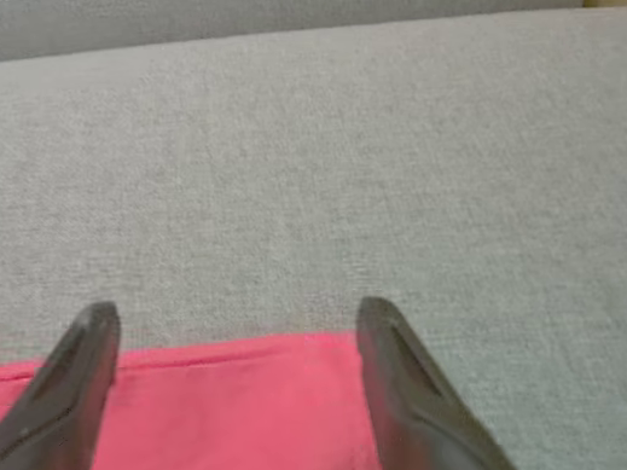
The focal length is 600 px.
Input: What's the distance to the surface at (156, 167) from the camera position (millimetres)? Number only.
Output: 227
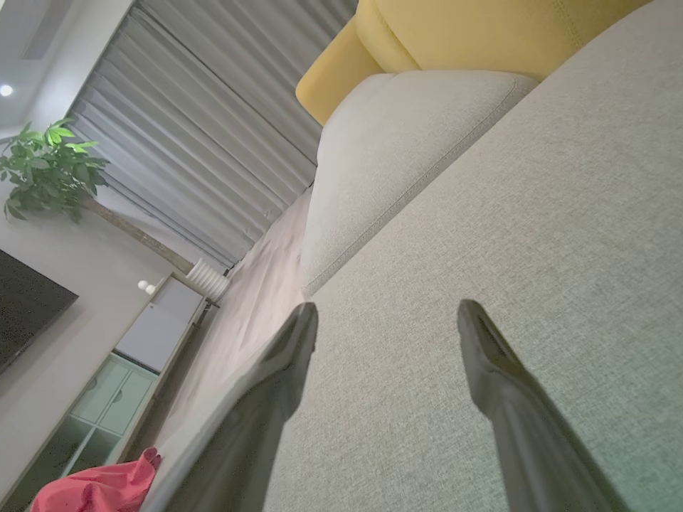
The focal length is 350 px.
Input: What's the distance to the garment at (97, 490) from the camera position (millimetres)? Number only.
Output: 438
